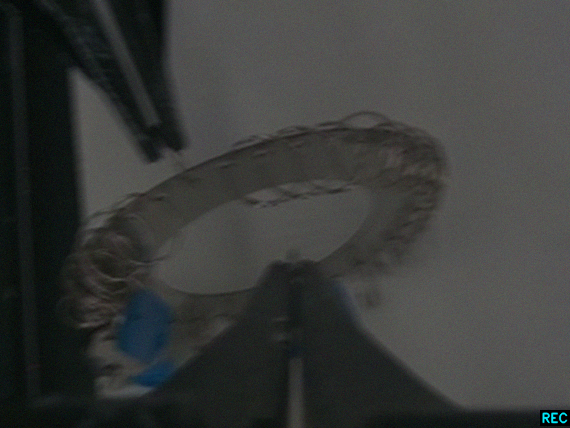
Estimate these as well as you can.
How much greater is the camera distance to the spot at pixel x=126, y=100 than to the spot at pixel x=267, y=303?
Around 57 mm.

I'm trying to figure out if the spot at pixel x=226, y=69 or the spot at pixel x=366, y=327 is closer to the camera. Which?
The spot at pixel x=366, y=327.

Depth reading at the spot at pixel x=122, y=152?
Around 367 mm.

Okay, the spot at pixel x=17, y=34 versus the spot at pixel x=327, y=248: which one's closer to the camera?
The spot at pixel x=327, y=248.

